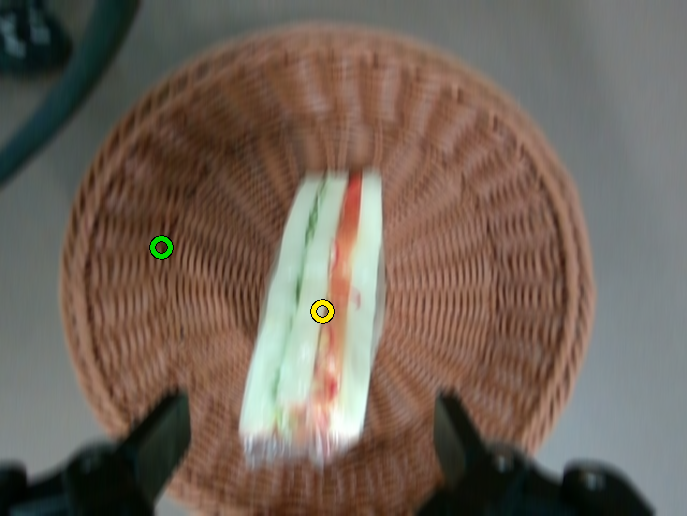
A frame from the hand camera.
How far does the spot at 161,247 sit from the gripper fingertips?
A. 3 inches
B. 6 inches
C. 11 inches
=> B. 6 inches
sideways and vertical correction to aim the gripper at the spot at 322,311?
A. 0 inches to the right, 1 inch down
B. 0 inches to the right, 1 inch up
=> B. 0 inches to the right, 1 inch up
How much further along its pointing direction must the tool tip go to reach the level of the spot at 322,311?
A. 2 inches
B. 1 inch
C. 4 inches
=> B. 1 inch
